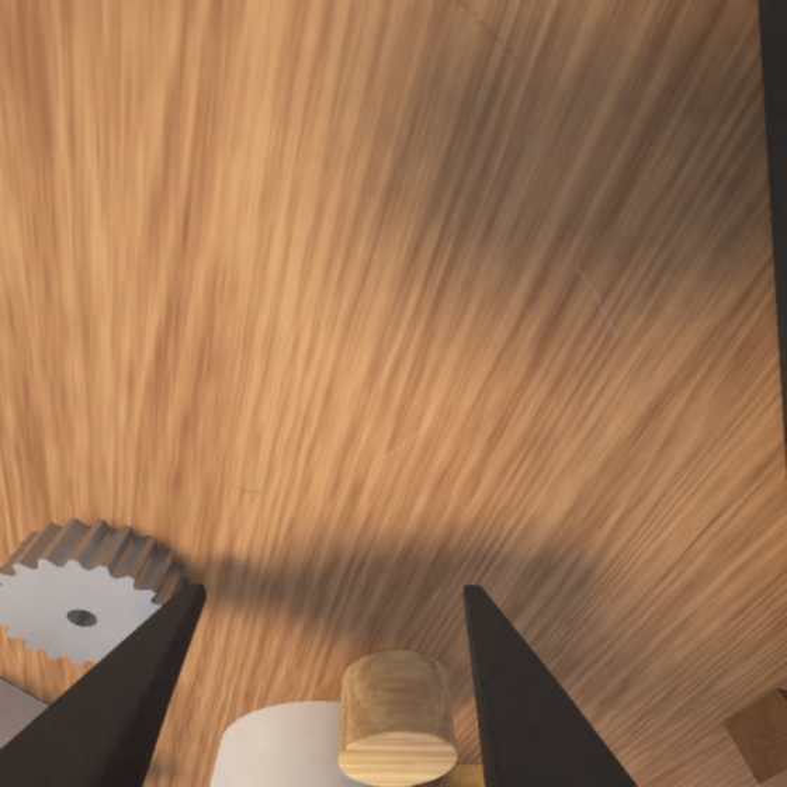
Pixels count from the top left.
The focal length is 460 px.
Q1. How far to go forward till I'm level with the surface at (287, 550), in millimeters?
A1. approx. 11 mm

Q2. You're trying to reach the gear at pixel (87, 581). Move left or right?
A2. left

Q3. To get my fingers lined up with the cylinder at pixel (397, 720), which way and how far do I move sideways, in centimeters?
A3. 1.5 cm to the right

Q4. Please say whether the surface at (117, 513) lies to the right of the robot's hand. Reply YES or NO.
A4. NO

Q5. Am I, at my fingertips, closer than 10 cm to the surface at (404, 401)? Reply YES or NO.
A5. YES

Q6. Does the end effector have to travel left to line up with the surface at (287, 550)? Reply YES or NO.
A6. YES

